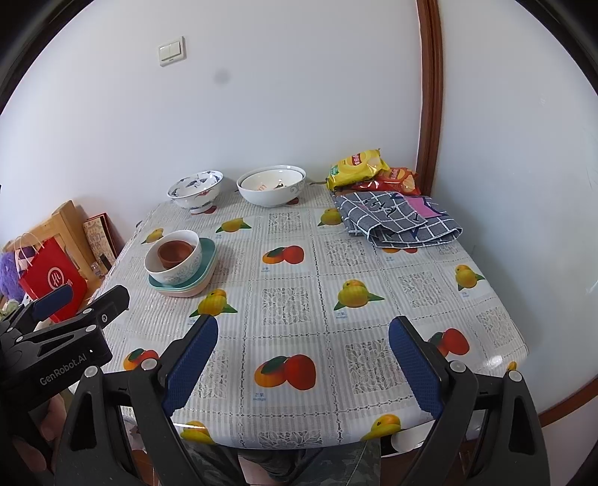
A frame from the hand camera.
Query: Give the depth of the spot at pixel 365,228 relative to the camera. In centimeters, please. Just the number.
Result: 43.6
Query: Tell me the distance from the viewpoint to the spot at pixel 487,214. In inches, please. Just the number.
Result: 18.7
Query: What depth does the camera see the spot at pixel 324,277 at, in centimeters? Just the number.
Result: 41.8
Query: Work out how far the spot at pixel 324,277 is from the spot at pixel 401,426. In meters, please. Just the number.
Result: 0.285
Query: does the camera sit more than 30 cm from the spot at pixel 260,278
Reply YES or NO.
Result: YES
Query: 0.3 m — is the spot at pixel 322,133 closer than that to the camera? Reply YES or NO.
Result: NO
